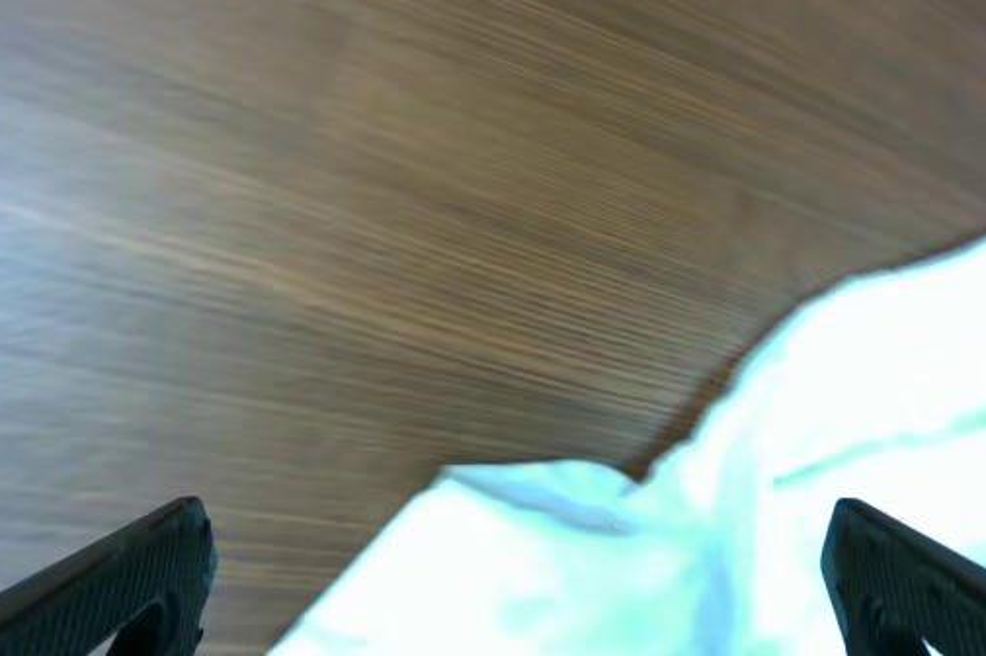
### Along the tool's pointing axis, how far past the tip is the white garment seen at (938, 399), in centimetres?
Around 16.8 cm forward.

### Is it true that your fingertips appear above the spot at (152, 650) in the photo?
Yes.

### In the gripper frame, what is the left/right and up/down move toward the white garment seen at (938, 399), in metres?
Go 0.189 m to the right and 0.091 m down.

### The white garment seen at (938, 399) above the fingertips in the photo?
Yes.

